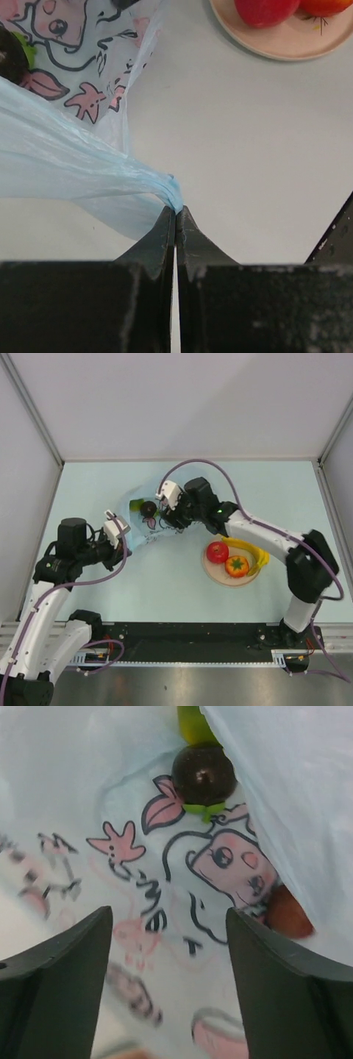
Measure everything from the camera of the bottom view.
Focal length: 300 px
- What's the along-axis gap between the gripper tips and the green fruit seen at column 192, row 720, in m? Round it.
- 0.25m
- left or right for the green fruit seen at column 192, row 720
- right
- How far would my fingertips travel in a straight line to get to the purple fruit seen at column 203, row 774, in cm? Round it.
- 20cm
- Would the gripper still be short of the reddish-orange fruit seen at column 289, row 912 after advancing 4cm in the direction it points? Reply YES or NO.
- YES
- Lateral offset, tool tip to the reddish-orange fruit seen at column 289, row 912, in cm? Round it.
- right 13cm
